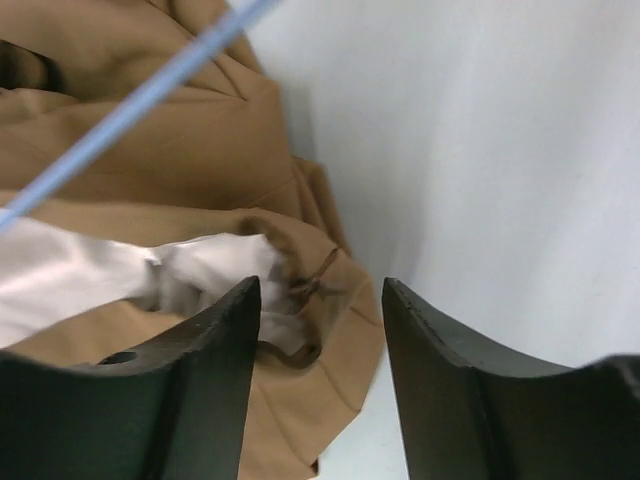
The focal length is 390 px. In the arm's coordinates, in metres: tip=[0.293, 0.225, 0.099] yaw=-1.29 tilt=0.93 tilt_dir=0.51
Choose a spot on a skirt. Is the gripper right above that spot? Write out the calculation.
Skirt: pixel (200, 160)
Going straight down, the gripper lands at: (341, 279)
Offset right in the picture ≈ -0.067 m
Offset up in the picture ≈ 0.057 m
Picture right, in the arm's axes = (cos(yaw), sin(yaw)) = (cos(-1.29), sin(-1.29)) = (0.277, -0.961)
Picture up, in the arm's axes = (-sin(yaw), cos(yaw)) = (0.961, 0.277)
Move = offset right × picture right + offset up × picture up = -0.067 × (0.277, -0.961) + 0.057 × (0.961, 0.277) = (0.036, 0.080) m
Target = tip + move = (0.293, 0.225) + (0.036, 0.080) = (0.329, 0.305) m
Distance to move = √(0.036² + 0.080²) = 0.088 m
Lined up (within 0.02 m)? 0.088 ≥ 0.02, so no
